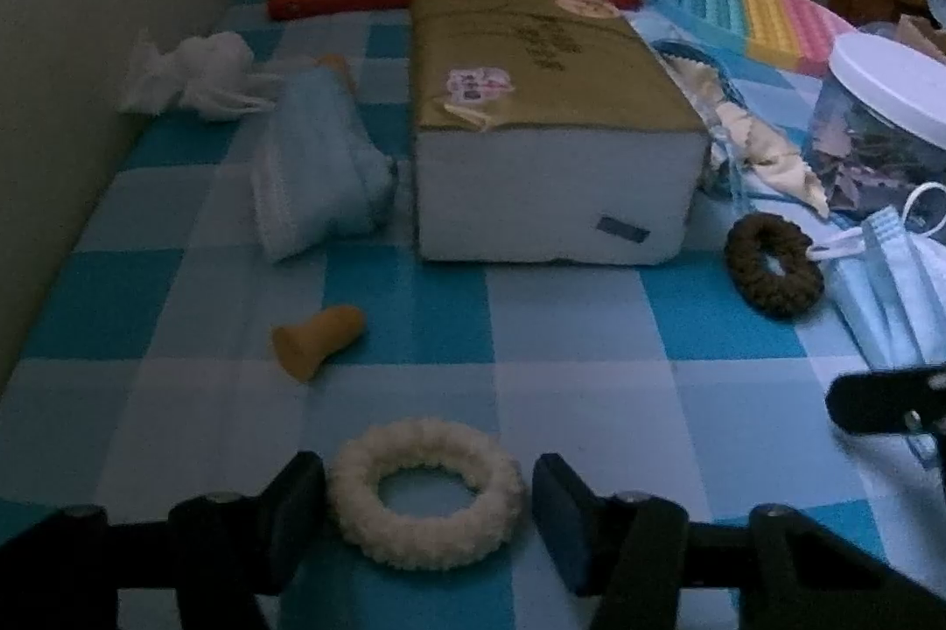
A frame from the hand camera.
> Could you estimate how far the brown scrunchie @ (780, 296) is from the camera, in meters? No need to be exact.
About 0.20 m from the camera.
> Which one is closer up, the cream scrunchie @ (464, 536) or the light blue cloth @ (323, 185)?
That would be the cream scrunchie.
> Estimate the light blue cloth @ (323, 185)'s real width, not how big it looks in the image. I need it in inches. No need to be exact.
That'd be about 2 in.
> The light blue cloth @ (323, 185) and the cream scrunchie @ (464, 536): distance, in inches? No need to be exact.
approx 5 in
